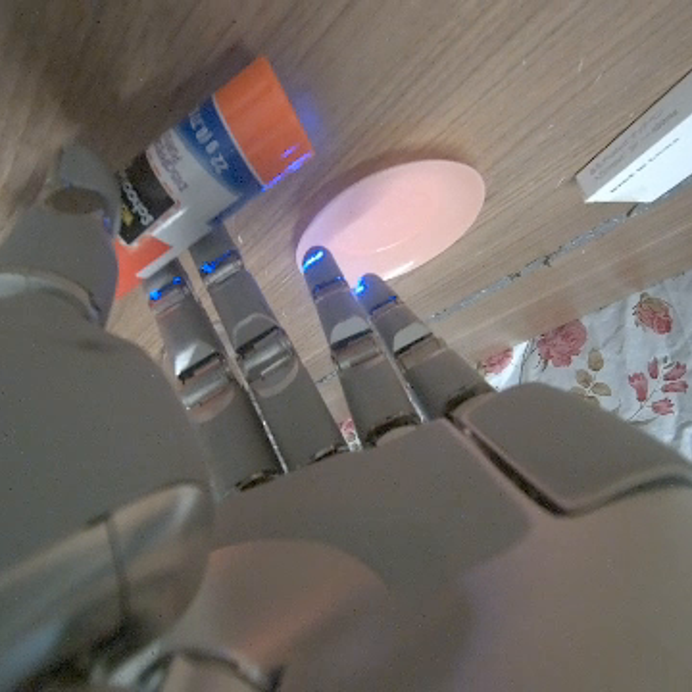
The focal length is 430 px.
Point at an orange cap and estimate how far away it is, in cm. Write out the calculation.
Location: (252, 102)
Edge pixels: (232, 136), (292, 105)
Size in pixels = √((292 - 232)² + (136 - 105)²) = 68 px
True size ≈ 1.7 cm
Depth = focal length · true size / size in pixels = 430 · 1.7 / 68 = 10.8 cm
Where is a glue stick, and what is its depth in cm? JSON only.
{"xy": [227, 152], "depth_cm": 11.1}
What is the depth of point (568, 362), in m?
0.55
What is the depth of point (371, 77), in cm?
14.6
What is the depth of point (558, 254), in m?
0.33
